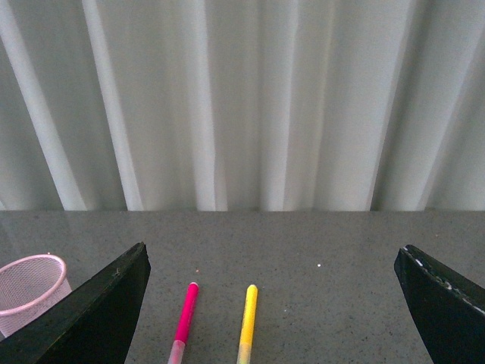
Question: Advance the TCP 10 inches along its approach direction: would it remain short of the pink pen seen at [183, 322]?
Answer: no

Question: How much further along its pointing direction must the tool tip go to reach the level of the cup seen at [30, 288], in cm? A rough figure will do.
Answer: roughly 18 centimeters

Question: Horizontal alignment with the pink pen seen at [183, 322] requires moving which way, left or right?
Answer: left

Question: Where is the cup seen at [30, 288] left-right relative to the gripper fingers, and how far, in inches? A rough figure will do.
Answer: 11 inches left

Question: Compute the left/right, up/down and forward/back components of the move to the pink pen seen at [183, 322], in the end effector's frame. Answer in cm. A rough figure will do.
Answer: 9 centimeters left, 28 centimeters down and 18 centimeters forward

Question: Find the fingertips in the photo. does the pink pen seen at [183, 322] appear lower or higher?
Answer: lower

